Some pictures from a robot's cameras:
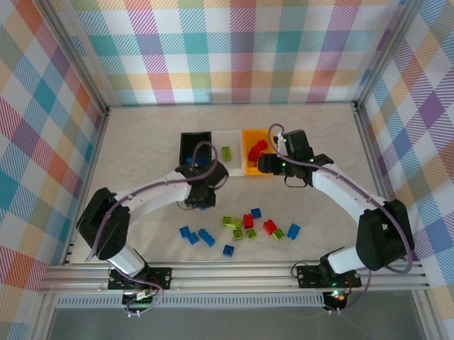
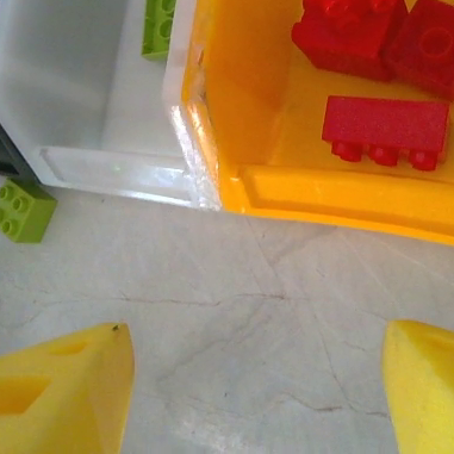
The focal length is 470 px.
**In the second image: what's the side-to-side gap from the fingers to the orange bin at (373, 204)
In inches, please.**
1.8 inches to the right

